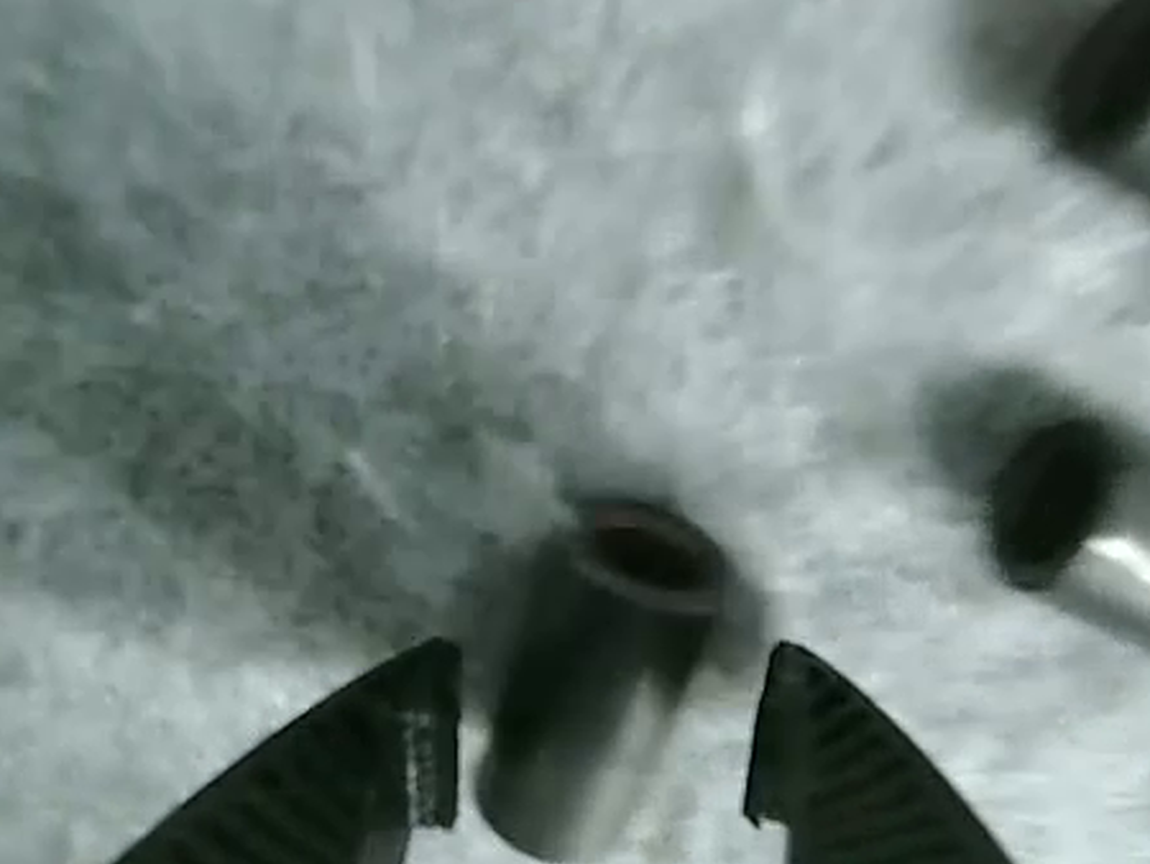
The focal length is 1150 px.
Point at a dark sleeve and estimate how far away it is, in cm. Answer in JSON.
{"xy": [591, 688], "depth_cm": 11.4}
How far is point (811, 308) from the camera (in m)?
0.123
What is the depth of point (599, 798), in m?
0.120
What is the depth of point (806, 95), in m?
0.114
